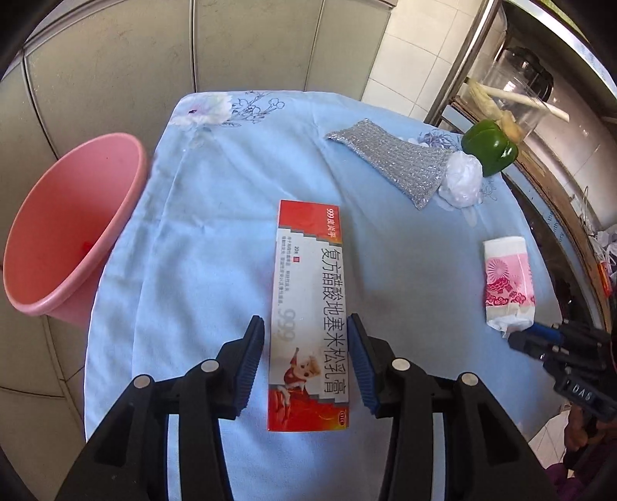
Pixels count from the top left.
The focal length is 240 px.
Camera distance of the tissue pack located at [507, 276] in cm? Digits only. 15.9
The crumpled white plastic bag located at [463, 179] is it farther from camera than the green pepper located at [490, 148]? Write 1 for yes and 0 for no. 0
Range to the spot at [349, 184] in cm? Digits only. 20.8
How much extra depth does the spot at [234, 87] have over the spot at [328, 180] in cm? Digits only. 31.4
